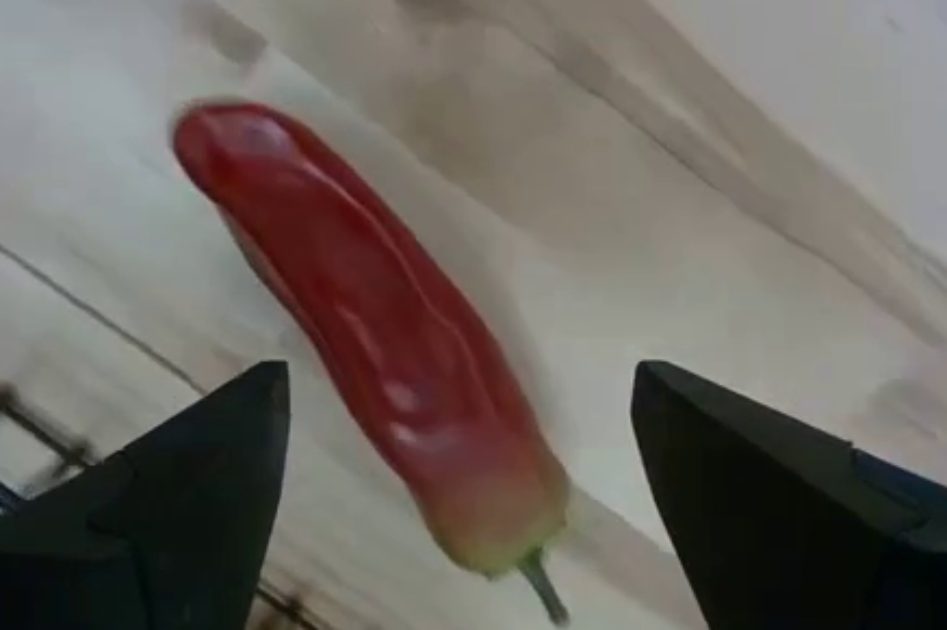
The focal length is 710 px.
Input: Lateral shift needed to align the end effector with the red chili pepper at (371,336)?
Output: left: 0.02 m
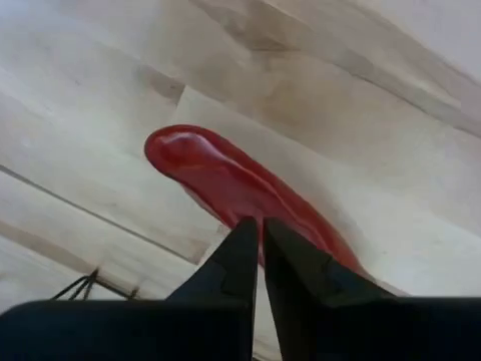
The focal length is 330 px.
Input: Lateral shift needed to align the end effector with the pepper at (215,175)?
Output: left: 0.02 m
